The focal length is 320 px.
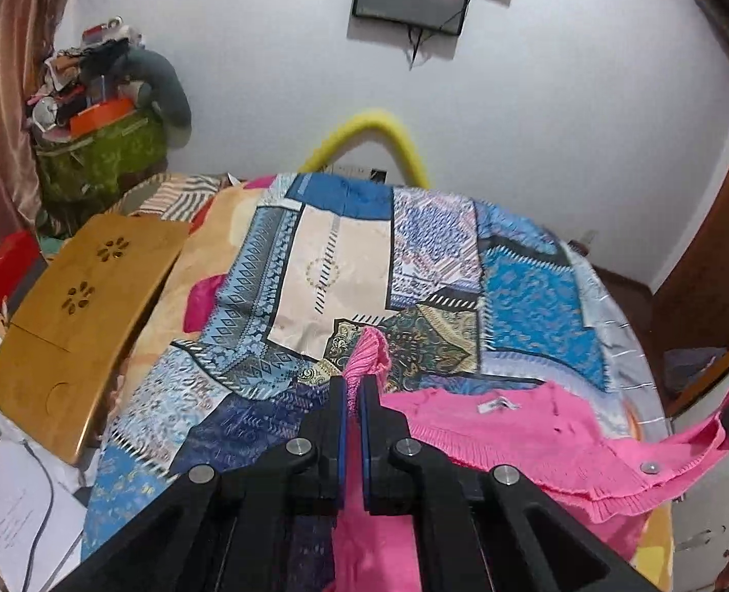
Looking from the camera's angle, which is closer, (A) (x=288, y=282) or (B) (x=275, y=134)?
(A) (x=288, y=282)

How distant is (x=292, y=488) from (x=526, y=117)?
58.38 inches

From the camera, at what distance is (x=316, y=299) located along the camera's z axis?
479 millimetres

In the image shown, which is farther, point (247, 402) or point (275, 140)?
point (275, 140)

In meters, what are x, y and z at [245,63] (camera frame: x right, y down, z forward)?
(-0.474, -0.962, 0.965)

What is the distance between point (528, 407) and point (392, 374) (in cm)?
16.8

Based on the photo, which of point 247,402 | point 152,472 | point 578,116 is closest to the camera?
point 152,472

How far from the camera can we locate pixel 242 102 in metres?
1.090

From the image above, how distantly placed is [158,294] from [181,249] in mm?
107

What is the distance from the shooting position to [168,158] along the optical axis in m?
1.255

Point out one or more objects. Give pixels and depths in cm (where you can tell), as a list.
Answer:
- yellow foam arch (376,120): 114.4 cm
- cable (50,506)
- cluttered green bag (98,150)
- pink knitted cardigan (523,437): 26.9 cm
- wooden lap desk (83,324): 36.3 cm
- patchwork bedspread (344,278): 49.8 cm

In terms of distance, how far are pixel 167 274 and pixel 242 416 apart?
1.117 ft

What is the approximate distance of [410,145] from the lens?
1223 millimetres

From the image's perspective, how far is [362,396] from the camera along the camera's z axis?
0.337 ft

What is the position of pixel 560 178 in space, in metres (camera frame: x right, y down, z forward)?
(0.962, -0.579, 1.247)

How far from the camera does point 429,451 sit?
0.247 ft

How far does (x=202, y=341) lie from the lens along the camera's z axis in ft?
1.219

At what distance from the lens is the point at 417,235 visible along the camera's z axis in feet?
1.786
